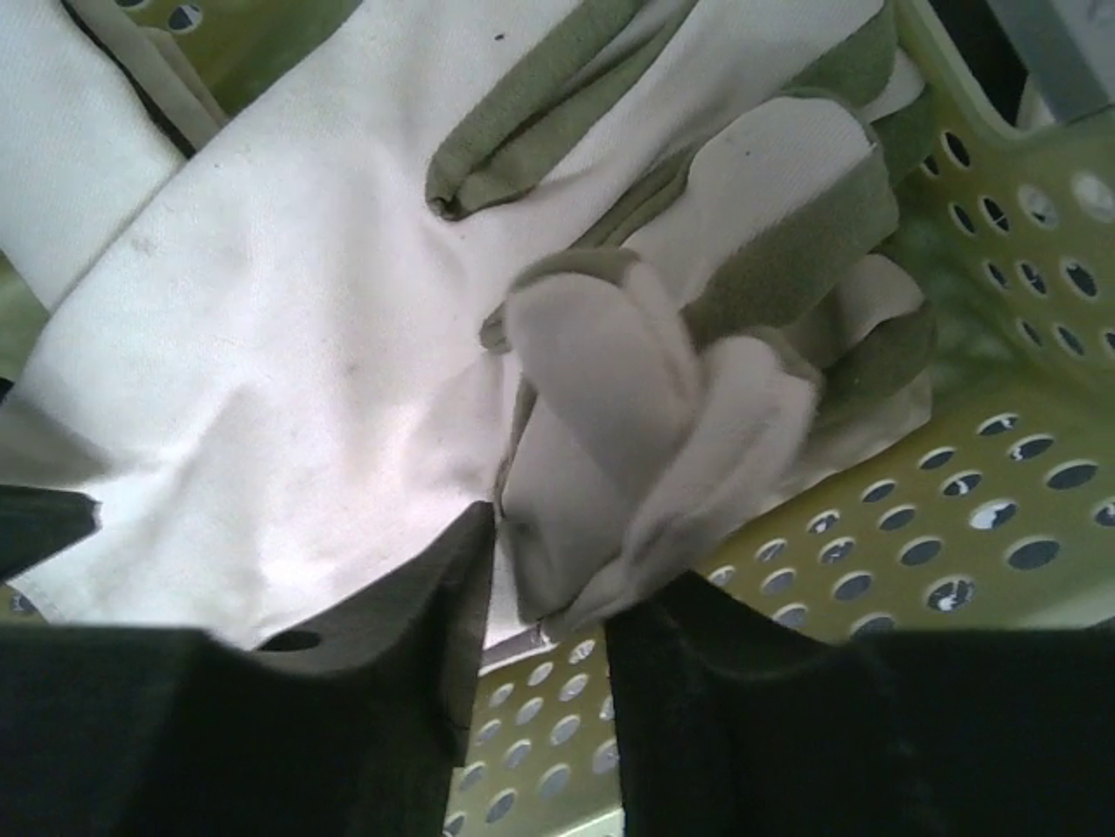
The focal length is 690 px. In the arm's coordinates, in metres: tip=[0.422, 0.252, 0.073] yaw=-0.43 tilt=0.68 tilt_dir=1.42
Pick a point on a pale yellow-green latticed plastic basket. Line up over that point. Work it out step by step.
Pale yellow-green latticed plastic basket: at (899, 536)
Where the gripper would land: (547, 515)
Gap right in the picture: about 0.070 m
Gap up in the picture: about 0.004 m
Picture right, in the arm's axes = (cos(yaw), sin(yaw)) = (cos(-0.43), sin(-0.43)) = (0.909, -0.417)
Picture up, in the arm's axes = (-sin(yaw), cos(yaw)) = (0.417, 0.909)
Move = gap right * picture right + gap up * picture up = 0.070 * (0.909, -0.417) + 0.004 * (0.417, 0.909) = (0.065, -0.026) m
Target = tip + move = (0.422, 0.252) + (0.065, -0.026) = (0.487, 0.226) m
Length of the move = sqrt(0.065^2 + (-0.026)^2) = 0.070 m
Lined up to begin with (within 0.02 m)? 0.070 >= 0.02, so no
